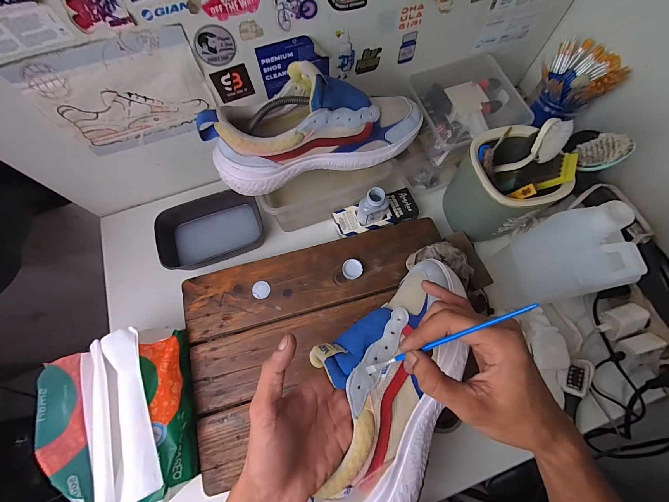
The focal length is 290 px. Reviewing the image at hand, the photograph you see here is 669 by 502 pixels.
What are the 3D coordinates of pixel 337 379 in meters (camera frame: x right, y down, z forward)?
(0.003, 0.127, 0.287)

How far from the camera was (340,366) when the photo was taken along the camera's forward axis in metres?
0.294

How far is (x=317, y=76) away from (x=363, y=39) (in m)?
0.164

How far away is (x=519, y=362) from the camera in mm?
203

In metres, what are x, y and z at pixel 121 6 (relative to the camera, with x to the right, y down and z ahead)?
(-0.215, -0.246, 0.292)

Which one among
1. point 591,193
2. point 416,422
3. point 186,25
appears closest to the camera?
point 416,422

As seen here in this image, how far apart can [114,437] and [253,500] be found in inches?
8.16

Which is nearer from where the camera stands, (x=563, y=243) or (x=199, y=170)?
(x=563, y=243)

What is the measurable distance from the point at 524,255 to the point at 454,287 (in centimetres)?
13.7

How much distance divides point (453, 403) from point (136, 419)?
0.345m

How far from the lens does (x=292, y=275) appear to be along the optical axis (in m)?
0.453

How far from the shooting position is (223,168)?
1.275 feet

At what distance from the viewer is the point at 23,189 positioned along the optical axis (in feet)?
1.573

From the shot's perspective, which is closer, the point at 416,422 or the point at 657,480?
the point at 416,422

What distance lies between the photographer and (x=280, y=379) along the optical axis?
246 millimetres

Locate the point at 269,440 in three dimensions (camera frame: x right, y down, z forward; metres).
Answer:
(-0.052, 0.151, 0.232)

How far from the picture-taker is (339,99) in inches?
13.63

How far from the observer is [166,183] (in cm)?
54.5

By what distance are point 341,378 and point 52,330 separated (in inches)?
46.65

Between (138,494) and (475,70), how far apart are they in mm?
758

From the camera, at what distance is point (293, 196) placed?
0.535 metres

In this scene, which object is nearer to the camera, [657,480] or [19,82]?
[19,82]

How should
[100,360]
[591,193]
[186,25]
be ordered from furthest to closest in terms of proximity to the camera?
[591,193] → [100,360] → [186,25]
